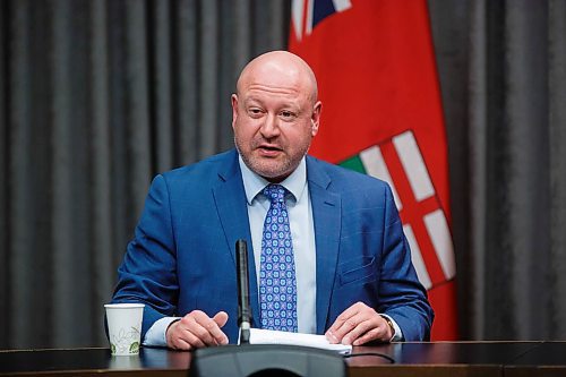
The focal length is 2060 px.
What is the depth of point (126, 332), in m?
4.914
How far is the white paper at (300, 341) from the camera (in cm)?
488.7
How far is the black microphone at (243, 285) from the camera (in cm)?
441.4
